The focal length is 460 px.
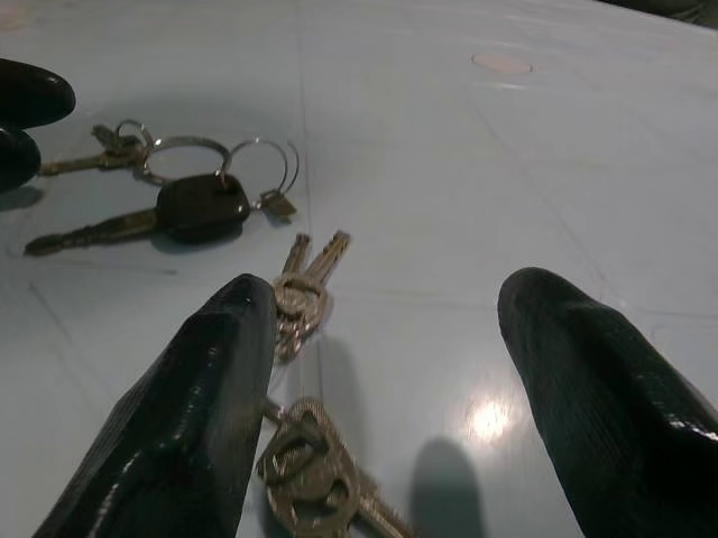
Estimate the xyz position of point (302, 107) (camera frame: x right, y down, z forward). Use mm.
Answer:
(-32, -93, 263)

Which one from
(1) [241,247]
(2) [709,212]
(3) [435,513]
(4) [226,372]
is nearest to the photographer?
(4) [226,372]

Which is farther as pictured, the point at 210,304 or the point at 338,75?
the point at 338,75

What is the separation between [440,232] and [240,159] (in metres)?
0.099

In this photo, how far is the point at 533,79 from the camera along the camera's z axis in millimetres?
341

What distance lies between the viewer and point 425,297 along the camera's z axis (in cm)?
15.9

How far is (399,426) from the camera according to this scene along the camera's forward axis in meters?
0.123

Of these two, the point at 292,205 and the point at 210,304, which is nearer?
the point at 210,304

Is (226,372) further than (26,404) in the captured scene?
No

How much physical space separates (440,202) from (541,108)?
0.488 feet

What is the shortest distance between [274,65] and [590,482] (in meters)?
0.303

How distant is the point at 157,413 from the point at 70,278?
0.375ft

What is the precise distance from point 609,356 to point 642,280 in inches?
5.36

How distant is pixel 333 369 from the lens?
5.28 inches

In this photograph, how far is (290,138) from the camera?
233mm

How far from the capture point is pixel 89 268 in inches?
6.09

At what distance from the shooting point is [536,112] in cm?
29.4

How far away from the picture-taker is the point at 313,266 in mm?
161

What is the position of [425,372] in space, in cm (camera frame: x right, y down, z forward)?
(2.0, 3.2, 13.6)

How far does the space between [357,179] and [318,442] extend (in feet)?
0.426

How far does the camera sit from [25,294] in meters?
0.144

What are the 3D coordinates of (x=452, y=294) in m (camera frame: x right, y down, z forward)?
(0.034, 0.010, 0.161)

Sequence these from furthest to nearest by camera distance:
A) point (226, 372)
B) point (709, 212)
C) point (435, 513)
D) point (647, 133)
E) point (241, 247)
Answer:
point (647, 133) → point (709, 212) → point (241, 247) → point (435, 513) → point (226, 372)
